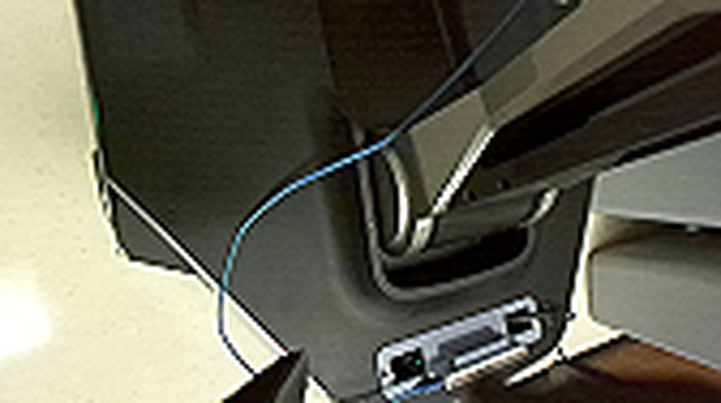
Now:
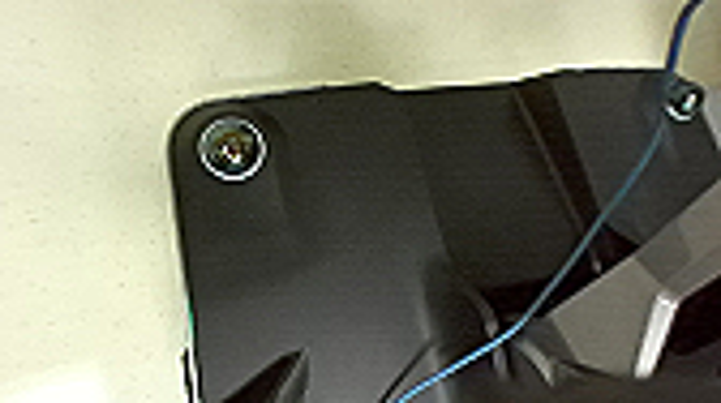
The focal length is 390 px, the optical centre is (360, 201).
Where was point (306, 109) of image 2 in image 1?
out of view
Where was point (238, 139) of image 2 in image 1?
out of view
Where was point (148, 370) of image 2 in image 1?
[72, 214]
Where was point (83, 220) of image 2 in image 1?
out of view
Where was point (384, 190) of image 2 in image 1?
[280, 25]
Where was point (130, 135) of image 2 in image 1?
out of view
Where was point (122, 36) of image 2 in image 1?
out of view
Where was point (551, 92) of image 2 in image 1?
out of view
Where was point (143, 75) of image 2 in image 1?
out of view
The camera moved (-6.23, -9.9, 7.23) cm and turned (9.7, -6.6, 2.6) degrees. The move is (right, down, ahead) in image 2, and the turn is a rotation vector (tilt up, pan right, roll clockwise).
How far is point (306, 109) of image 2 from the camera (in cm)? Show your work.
Same point in image 1: out of view, so can't triangulate
Depth by eye ≈ 36.5 cm
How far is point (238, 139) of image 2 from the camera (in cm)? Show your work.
Same point in image 1: out of view, so can't triangulate
Depth by eye ≈ 33.2 cm
